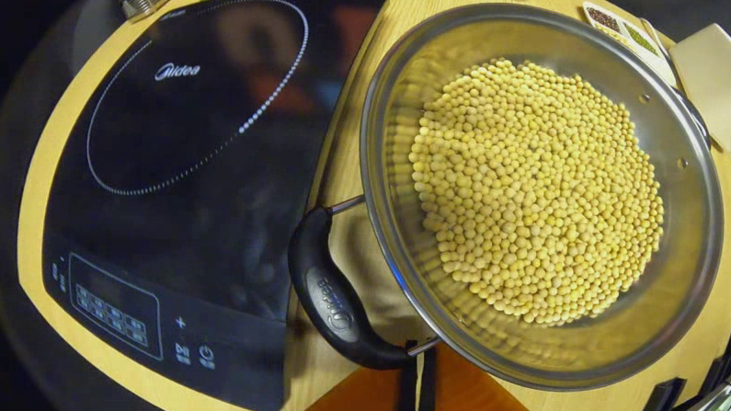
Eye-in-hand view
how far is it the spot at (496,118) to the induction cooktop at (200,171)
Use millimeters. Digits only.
168
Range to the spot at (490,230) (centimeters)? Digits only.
14.6
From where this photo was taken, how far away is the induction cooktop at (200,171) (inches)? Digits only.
5.1
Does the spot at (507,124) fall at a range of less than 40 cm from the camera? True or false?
true
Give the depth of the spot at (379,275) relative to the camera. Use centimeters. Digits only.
15.2
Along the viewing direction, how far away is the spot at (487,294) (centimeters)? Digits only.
13.7
